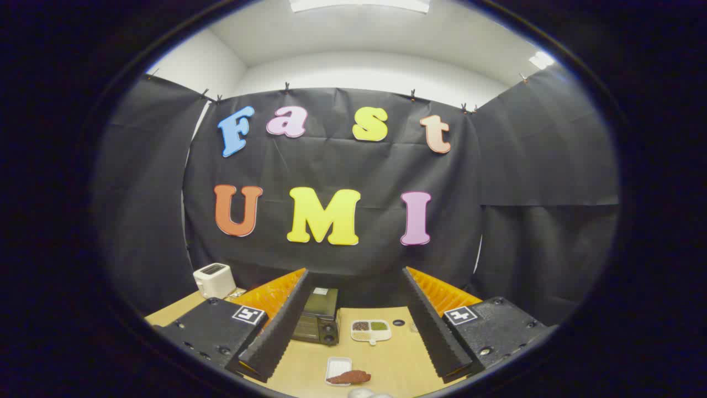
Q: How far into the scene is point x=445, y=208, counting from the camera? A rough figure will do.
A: 34 inches
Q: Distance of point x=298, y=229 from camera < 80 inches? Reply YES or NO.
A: YES
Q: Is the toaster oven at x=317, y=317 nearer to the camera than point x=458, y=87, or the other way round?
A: The toaster oven at x=317, y=317
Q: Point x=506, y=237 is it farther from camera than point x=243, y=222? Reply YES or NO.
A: NO
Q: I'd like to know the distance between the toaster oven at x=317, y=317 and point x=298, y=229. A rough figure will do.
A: 20 inches
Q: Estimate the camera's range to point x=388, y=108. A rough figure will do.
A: 36 inches
